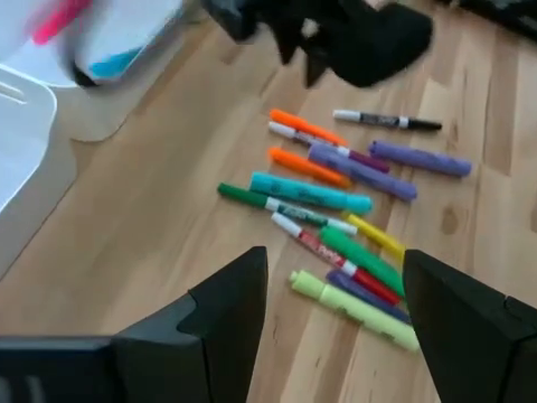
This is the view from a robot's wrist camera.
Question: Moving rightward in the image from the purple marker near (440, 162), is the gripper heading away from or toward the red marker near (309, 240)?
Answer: away from

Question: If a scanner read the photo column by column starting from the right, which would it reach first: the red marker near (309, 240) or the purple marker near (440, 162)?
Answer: the purple marker

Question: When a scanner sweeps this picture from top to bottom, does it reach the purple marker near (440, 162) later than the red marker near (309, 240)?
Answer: no

